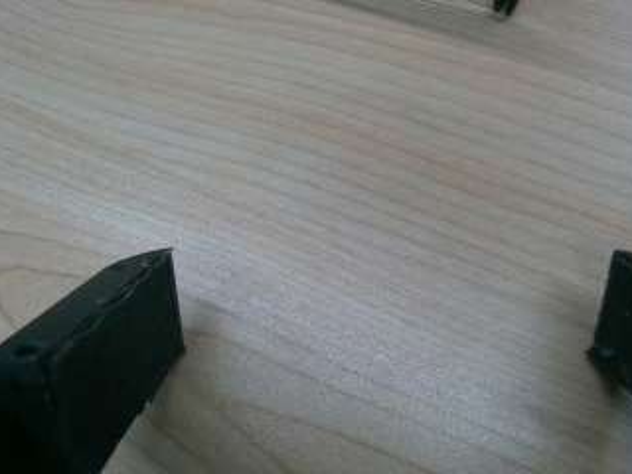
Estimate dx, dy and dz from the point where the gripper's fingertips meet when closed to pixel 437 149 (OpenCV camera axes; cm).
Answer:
(1.7, -3.1, 0.7)

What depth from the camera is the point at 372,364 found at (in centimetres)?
9.4

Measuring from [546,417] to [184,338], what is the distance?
80mm

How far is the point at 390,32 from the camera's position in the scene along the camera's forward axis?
14.1cm

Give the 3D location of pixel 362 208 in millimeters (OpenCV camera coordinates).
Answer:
(12, -7, 112)

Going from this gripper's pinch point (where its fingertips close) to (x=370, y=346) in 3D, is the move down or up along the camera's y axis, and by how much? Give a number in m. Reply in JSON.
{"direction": "down", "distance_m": 0.018}

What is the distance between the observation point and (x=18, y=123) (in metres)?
0.13

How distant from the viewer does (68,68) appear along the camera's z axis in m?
0.14

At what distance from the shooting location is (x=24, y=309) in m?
0.10

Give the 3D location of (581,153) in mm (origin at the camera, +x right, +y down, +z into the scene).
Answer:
(75, -24, 115)

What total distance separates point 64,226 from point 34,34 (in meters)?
0.08

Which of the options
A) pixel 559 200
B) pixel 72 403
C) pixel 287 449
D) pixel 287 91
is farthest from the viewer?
pixel 287 91

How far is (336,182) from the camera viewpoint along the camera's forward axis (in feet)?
0.38

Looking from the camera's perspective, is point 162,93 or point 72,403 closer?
point 72,403

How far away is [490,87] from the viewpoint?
0.13 m

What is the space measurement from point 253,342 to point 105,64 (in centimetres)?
10.4

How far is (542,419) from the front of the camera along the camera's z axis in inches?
3.40

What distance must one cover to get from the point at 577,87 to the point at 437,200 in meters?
0.06

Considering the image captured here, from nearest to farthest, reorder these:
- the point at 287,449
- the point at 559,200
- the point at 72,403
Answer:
1. the point at 72,403
2. the point at 287,449
3. the point at 559,200

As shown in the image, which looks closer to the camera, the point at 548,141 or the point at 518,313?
the point at 518,313

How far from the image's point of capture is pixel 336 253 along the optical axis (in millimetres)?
106

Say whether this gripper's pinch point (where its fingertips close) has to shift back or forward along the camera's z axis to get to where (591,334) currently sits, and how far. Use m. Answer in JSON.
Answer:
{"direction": "back", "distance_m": 0.018}

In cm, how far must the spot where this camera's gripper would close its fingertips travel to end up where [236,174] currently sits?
4.6

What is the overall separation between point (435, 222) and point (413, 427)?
1.94 inches

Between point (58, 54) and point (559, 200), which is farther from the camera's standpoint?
point (58, 54)

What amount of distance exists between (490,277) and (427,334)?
0.02 metres

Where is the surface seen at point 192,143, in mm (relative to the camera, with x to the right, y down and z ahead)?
(-35, -27, 124)
